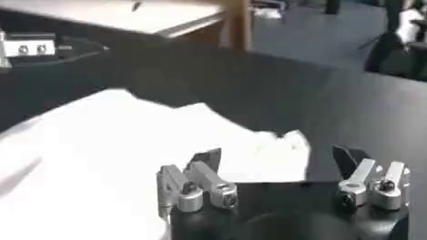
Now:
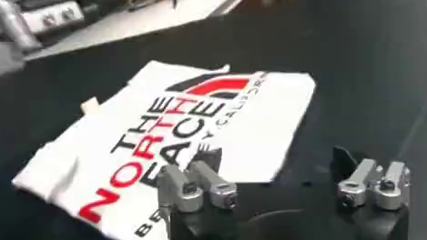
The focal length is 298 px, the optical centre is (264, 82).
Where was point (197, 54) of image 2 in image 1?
[122, 62]
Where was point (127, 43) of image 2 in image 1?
[68, 25]
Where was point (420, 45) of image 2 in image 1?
[285, 123]
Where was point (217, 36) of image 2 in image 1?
[148, 54]
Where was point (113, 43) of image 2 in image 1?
[56, 20]
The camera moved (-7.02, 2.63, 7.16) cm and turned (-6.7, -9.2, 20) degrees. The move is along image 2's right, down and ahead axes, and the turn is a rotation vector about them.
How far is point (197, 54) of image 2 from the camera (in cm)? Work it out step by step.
Match in image 1: (122, 62)
Lens distortion: small
Without the rotation = (122, 62) rotated by (6.7, 9.2, -20) degrees = (171, 69)
Disparity in x = 171 - 197 = -26 px
Pixels from centre = 171 - 264 = -93 px
Depth = (focal length * move right - pixels from centre * move ahead) / disparity = (298 * (-7.02) - (-93) * 7.16) / (-26) = (-2091.96 - (-665.88)) / (-26) = -1426.08 / (-26) = 54.8 cm
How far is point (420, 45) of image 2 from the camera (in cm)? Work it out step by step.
Match in image 1: (285, 123)
Lens distortion: small
Without the rotation = (285, 123) rotated by (6.7, 9.2, -20) degrees = (340, 71)
Disparity in x = 340 - 420 = -80 px
Pixels from centre = 340 - 264 = 76 px
Depth = (focal length * move right - pixels from centre * move ahead) / disparity = (298 * (-7.02) - 76 * 7.16) / (-80) = (-2091.96 - 544.16) / (-80) = -2636.12 / (-80) = 33.0 cm
